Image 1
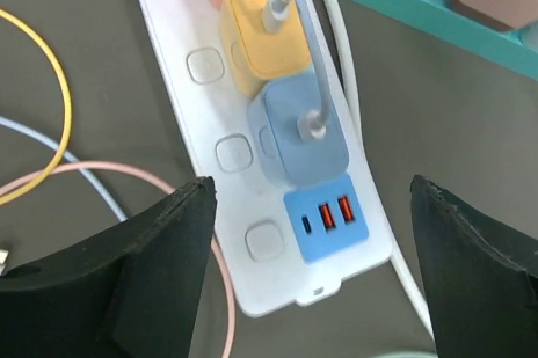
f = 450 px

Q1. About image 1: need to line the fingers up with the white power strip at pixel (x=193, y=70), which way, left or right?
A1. left

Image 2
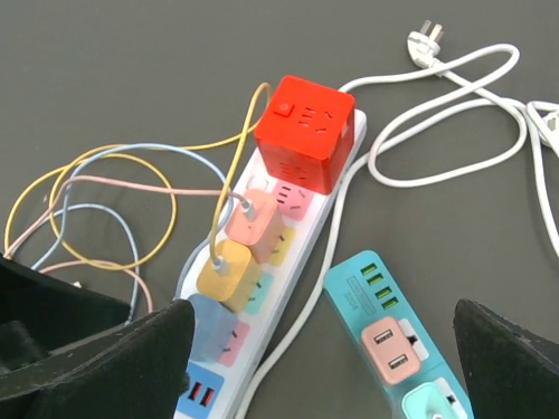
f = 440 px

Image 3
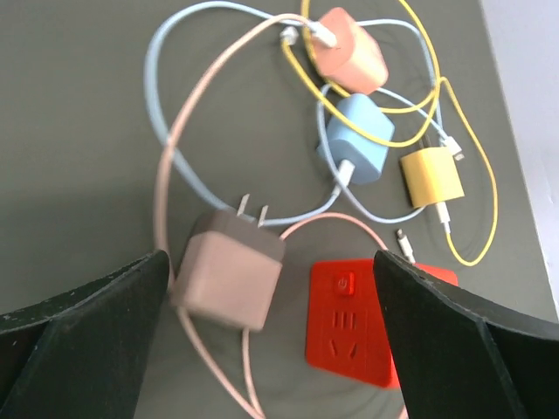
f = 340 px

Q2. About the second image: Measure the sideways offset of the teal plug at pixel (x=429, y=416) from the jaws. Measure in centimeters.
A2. right by 6.3

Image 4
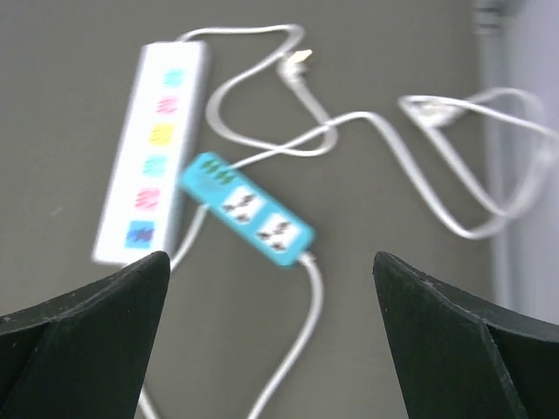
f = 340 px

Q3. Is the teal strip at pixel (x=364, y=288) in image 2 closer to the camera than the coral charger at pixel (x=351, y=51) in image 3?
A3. nope

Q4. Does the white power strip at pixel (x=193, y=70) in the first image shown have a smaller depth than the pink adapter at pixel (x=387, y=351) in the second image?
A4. yep

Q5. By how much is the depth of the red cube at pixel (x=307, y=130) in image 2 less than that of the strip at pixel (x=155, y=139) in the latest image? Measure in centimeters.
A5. 9.8

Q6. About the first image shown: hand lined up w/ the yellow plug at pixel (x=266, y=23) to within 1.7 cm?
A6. nope

